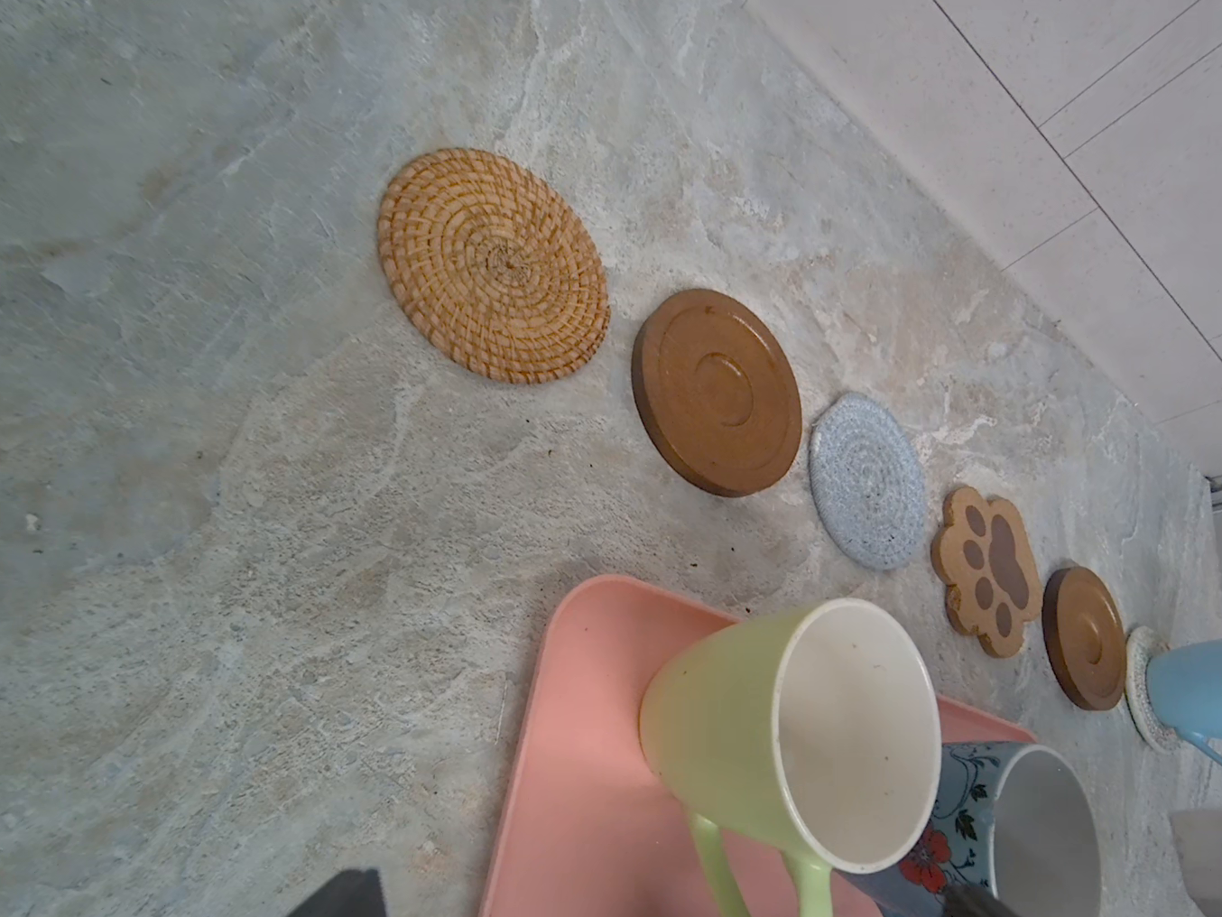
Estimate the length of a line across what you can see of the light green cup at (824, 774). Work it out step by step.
Physical span: about 10.6 cm
Edge pixels: (692, 837), (938, 721)
Span in pixels = sqrt((938 - 692)^2 + (837 - 721)^2) = 272 px
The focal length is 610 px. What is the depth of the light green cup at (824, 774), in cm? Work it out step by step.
Depth = focal length * physical span / span in pixels = 610 * 10.6 / 272 = 23.8 cm
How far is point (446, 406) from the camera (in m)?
0.259
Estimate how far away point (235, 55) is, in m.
0.242
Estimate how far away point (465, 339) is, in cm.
26.5
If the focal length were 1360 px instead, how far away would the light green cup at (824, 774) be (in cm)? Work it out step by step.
Depth = focal length * physical span / span in pixels = 1360 * 10.6 / 272 = 53.0 cm
